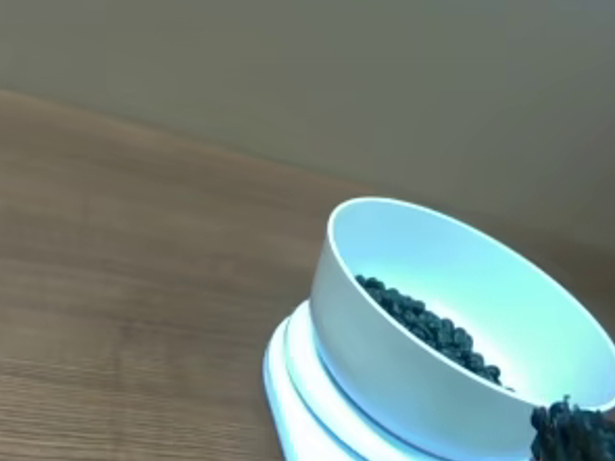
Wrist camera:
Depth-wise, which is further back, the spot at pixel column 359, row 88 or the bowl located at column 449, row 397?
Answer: the spot at pixel column 359, row 88
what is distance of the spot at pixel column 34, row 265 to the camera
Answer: about 0.385 metres
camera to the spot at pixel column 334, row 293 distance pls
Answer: about 0.330 metres
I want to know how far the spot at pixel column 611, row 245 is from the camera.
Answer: about 0.872 metres
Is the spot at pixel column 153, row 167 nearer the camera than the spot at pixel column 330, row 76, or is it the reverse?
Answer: the spot at pixel column 153, row 167
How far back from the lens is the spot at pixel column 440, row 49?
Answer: about 0.658 metres
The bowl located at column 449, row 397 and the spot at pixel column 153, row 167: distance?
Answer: about 0.338 metres
